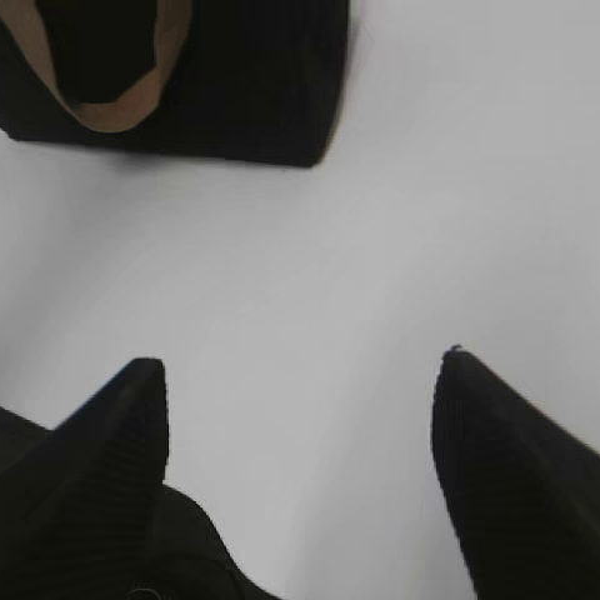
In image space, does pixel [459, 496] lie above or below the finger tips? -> below
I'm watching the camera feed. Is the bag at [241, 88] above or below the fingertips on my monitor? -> above
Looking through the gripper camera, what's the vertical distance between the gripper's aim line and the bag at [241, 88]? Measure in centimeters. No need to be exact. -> up 2
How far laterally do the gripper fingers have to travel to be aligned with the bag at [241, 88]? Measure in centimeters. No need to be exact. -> left 3
